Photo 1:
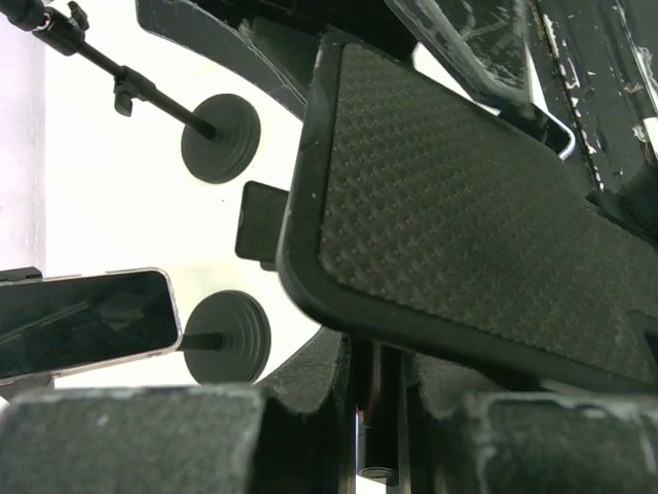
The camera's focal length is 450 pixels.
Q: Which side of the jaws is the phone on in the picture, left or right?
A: Left
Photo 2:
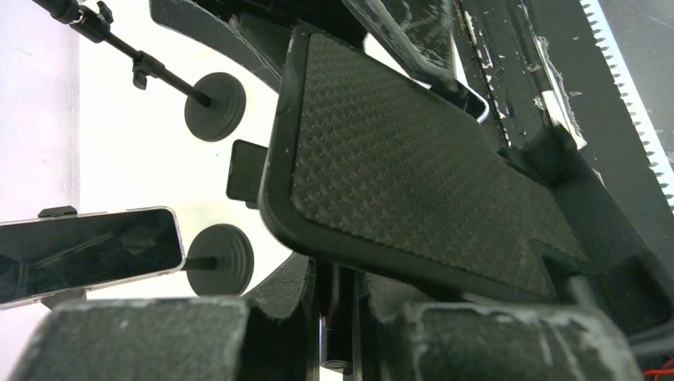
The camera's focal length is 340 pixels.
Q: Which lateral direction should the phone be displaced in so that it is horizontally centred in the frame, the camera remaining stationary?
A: Right
